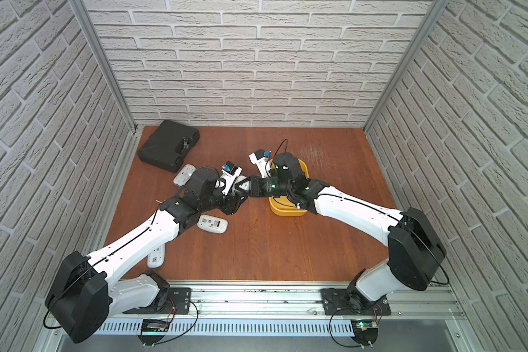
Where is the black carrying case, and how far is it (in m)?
(165, 148), 1.070 m
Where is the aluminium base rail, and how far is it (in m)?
(262, 308), 0.752 m
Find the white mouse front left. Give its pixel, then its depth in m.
(156, 259), 0.815 m
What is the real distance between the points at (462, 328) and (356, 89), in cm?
89.6
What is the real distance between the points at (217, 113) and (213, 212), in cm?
67.1
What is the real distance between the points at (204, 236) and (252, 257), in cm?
18.5
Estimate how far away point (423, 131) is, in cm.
89.4
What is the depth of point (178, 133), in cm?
113.3
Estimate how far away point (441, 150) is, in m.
0.81
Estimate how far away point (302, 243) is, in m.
0.88
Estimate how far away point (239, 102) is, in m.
1.16
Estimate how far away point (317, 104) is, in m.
1.16
